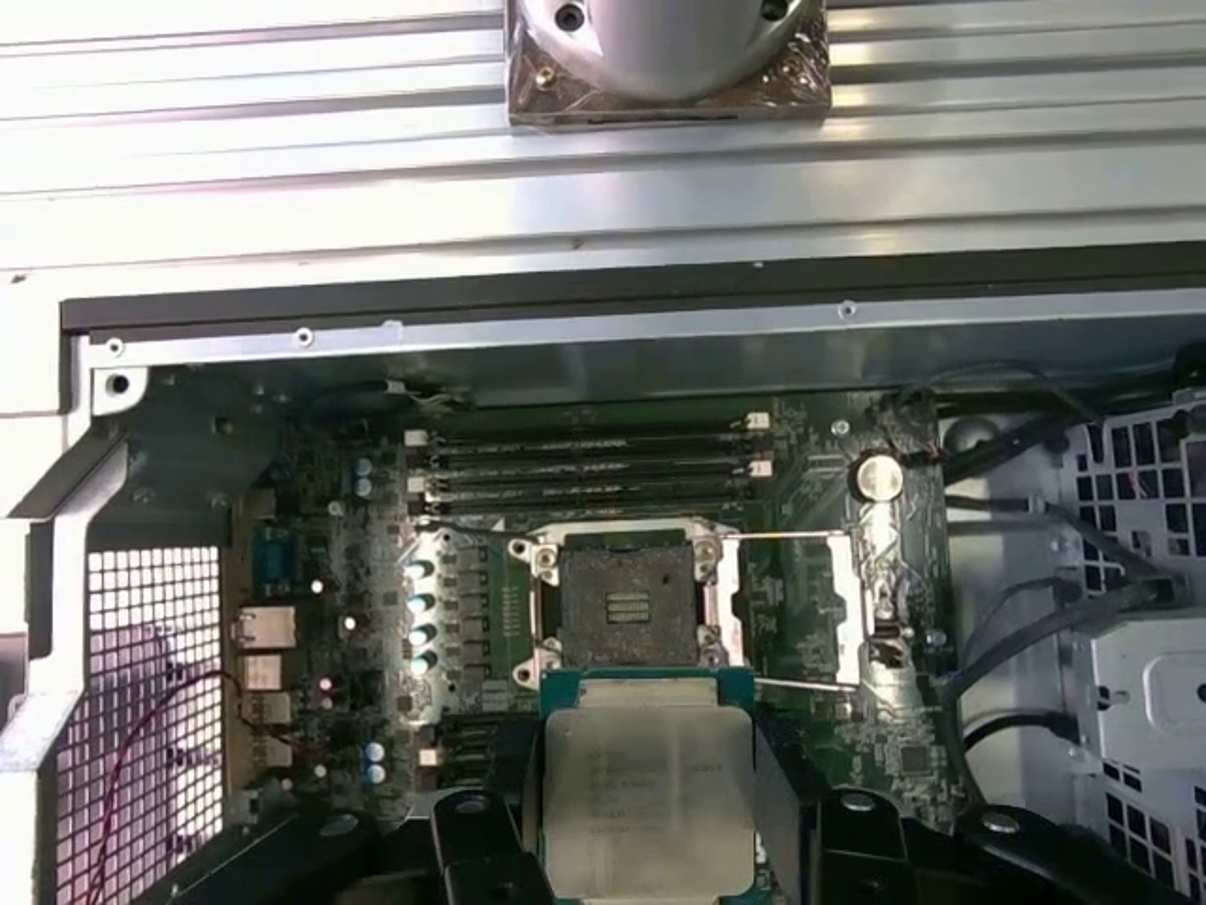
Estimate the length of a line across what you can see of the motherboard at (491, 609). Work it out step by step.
Physical size ~ 29.9 cm
Endpoints: (242, 609), (950, 609)
Size in pixels = 950 - 242 = 708 px
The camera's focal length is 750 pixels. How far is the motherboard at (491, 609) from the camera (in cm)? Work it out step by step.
Distance = focal length * physical size / size in pixels = 750 * 29.9 / 708 = 31.7 cm
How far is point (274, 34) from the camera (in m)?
0.379
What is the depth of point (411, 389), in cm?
30.5
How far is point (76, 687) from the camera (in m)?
0.200
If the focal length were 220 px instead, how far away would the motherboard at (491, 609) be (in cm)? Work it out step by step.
Distance = focal length * physical size / size in pixels = 220 * 29.9 / 708 = 9.3 cm
